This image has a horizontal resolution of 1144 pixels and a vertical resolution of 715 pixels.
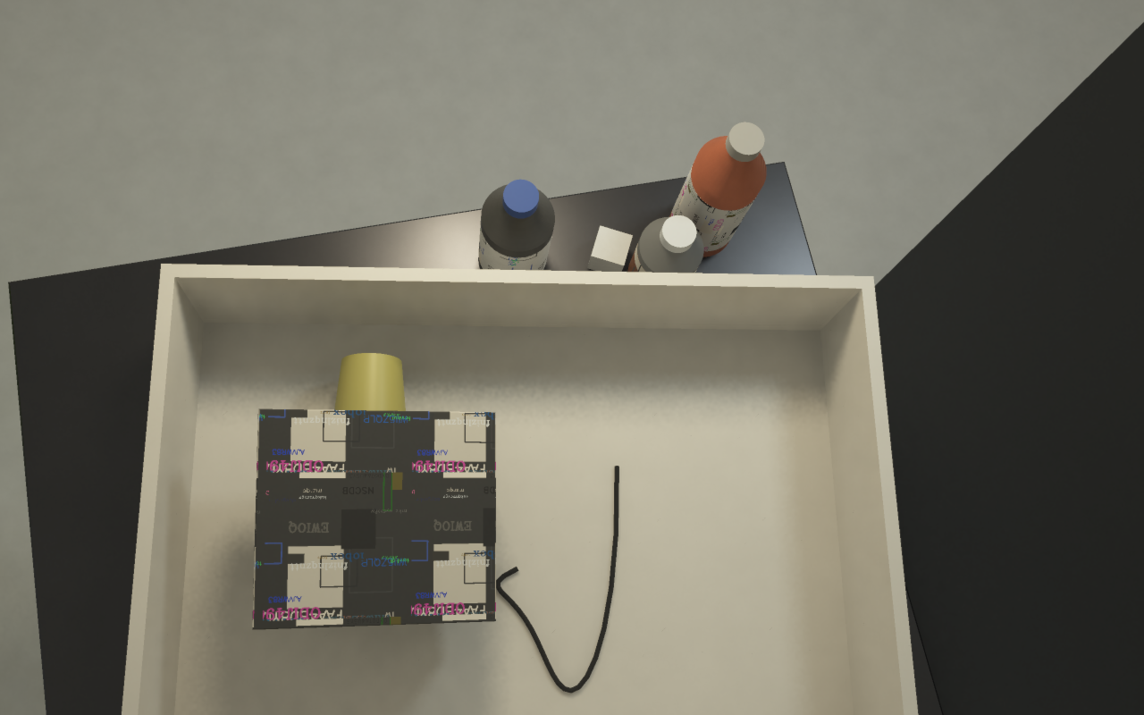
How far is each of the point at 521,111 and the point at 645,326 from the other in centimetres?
100.0

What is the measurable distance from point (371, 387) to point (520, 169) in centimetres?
104.2

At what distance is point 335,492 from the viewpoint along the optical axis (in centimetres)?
88.8

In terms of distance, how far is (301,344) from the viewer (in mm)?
1049

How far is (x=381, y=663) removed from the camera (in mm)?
976

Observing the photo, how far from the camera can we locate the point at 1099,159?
3.766 ft

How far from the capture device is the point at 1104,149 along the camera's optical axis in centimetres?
113.8

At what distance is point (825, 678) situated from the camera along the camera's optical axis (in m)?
1.010

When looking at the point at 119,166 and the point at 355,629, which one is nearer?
the point at 355,629

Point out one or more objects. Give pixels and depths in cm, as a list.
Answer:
- bottle (516, 228): 97.6 cm
- box (374, 518): 89.3 cm

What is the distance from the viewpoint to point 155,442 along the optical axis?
0.894 meters

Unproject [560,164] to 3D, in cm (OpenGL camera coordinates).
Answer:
(-1.9, 33.1, -196.7)

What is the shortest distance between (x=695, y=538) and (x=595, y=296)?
0.237 meters

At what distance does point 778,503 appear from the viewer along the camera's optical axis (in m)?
1.052

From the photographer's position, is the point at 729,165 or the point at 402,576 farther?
the point at 729,165

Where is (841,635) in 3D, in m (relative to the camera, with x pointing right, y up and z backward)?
(0.240, -0.247, -1.023)

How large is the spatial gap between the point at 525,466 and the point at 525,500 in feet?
0.101

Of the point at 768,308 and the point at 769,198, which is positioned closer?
the point at 768,308
